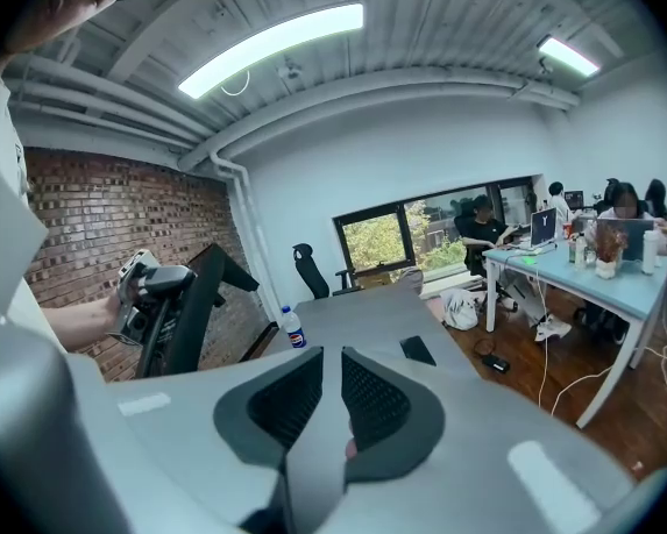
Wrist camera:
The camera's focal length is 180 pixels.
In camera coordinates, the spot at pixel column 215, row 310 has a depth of one hundred seventy-four centimetres.
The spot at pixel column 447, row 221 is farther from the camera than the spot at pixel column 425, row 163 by thirty-three centimetres.
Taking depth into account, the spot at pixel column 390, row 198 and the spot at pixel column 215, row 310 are two hundred fifty-one centimetres apart.
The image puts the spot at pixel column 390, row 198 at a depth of two hundred thirteen centimetres.
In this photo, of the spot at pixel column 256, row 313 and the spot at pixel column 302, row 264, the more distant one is the spot at pixel column 256, row 313.
